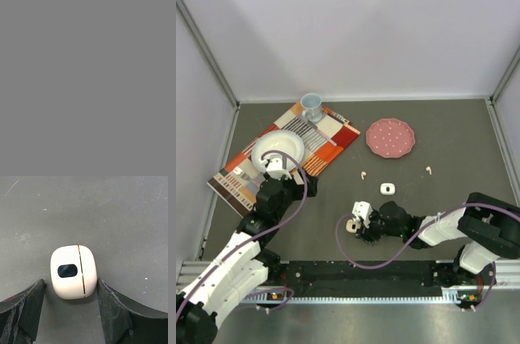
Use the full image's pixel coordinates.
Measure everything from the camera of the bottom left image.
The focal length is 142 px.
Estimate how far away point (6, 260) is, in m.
0.155
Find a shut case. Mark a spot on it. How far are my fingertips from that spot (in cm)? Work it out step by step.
Where the fingertips would meet: pixel (70, 283), depth: about 14.9 cm
Shut case: pixel (73, 271), depth: about 13.0 cm
Ahead = object depth - fingertip depth = 13.0 - 14.9 = -1.9 cm
Right of the fingertips: about 0.3 cm
Down from the fingertips: about -1.3 cm
Straight-line distance = sqrt(ahead^2 + right^2 + down^2) = sqrt((-1.9)^2 + 0.3^2 + (-1.3)^2) = 2.3 cm
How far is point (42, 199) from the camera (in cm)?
17.1
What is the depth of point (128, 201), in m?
0.176
